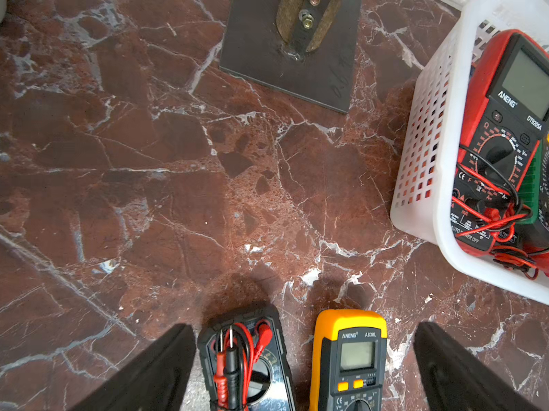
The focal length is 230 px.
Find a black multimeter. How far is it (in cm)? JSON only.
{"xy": [274, 393], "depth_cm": 18.9}
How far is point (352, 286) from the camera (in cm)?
25.2
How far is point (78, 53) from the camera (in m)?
0.188
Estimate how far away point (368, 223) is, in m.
0.265
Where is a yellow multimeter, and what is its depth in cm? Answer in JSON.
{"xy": [349, 356], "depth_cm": 20.8}
